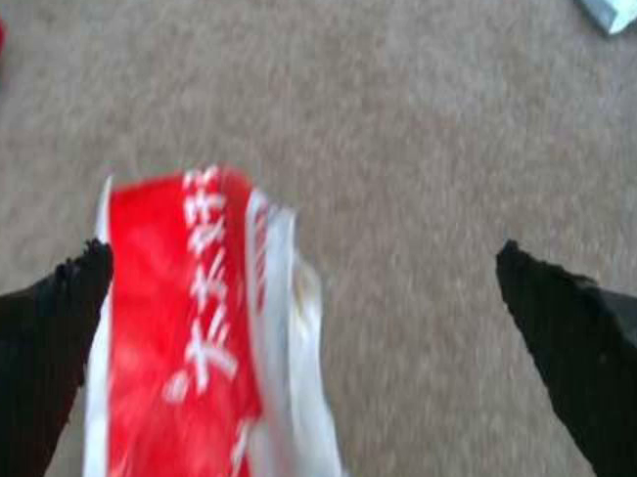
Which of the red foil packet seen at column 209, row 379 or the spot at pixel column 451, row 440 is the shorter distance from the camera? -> Pretty sure it's the red foil packet seen at column 209, row 379.
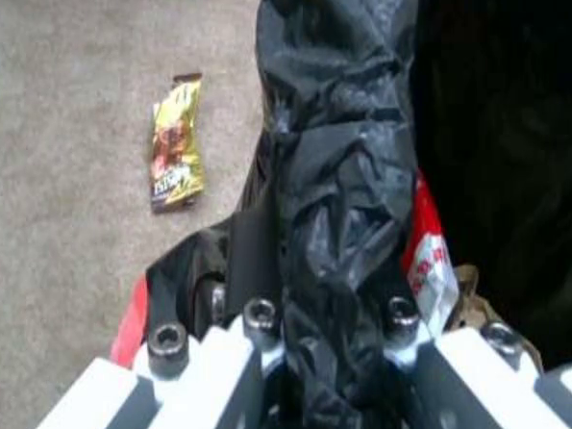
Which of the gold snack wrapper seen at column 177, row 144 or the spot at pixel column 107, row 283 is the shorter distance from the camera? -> Pretty sure it's the spot at pixel column 107, row 283.
